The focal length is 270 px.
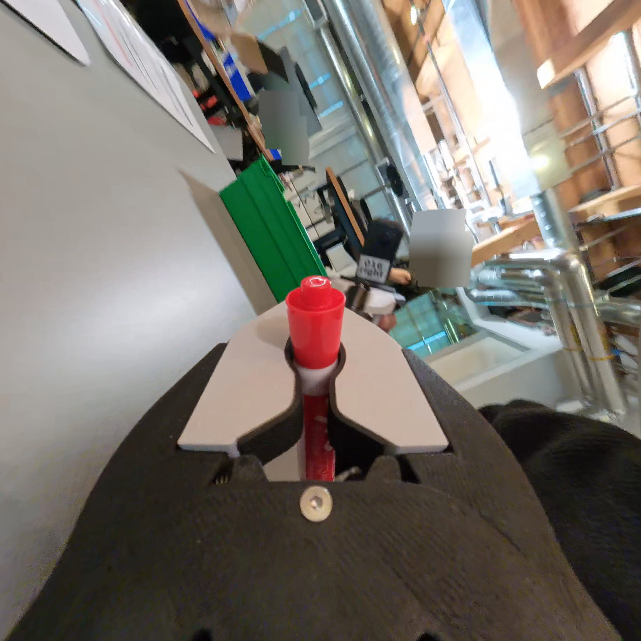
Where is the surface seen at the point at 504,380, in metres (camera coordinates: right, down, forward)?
(2.015, 0.657, 2.948)

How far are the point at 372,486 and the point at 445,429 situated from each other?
0.087 feet

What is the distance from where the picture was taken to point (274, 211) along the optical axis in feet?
1.56

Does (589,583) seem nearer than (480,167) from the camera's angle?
Yes

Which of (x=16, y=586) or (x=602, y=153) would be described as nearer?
(x=16, y=586)

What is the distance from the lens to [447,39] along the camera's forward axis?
3.26 m

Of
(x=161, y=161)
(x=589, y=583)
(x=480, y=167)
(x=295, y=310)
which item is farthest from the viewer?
(x=480, y=167)

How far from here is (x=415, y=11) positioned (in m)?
3.29

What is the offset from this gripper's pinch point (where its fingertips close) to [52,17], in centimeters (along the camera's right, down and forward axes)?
(-23.7, -26.1, 9.5)

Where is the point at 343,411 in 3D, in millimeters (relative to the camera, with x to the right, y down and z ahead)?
(6, 24, 72)

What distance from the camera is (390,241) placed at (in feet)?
1.09

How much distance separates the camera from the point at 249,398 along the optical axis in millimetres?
75

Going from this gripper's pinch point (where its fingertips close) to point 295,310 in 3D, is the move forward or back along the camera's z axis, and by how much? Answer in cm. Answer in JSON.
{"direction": "back", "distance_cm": 6.5}

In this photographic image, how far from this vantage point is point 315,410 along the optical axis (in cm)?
9.8

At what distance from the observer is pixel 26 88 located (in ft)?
0.58

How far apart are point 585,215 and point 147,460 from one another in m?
3.59

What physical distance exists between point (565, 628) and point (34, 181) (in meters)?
0.26

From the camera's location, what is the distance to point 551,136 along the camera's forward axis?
2.18 metres

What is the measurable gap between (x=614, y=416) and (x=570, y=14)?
3.45m

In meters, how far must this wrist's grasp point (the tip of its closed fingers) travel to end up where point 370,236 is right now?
0.23

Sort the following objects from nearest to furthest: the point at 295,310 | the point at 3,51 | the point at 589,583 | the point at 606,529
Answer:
the point at 295,310 < the point at 3,51 < the point at 589,583 < the point at 606,529

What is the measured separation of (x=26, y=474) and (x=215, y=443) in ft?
0.29

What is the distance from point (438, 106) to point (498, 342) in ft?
12.02

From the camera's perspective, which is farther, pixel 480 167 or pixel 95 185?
pixel 480 167

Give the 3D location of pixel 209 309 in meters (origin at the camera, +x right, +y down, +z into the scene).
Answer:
(-0.110, -0.011, 0.268)

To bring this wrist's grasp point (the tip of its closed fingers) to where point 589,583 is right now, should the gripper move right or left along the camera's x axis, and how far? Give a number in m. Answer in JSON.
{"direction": "right", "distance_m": 0.209}

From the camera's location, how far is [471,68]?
2312 mm
